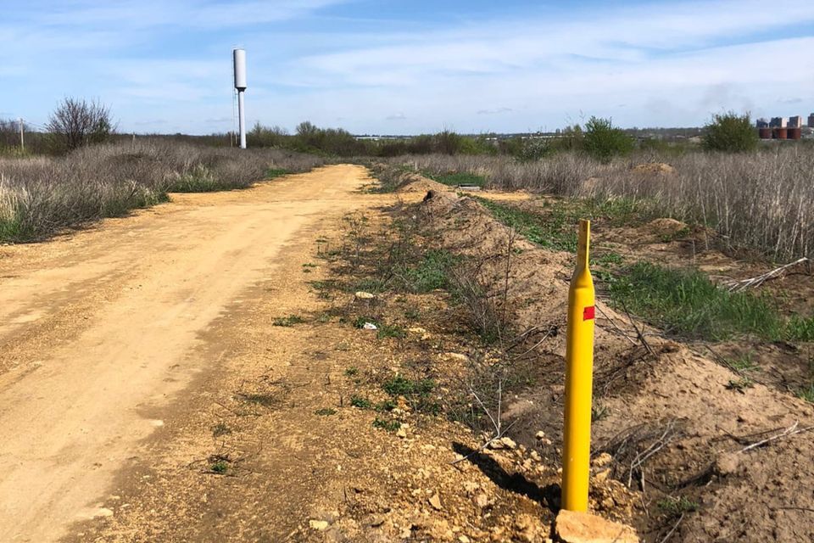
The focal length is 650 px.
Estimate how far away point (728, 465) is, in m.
3.451
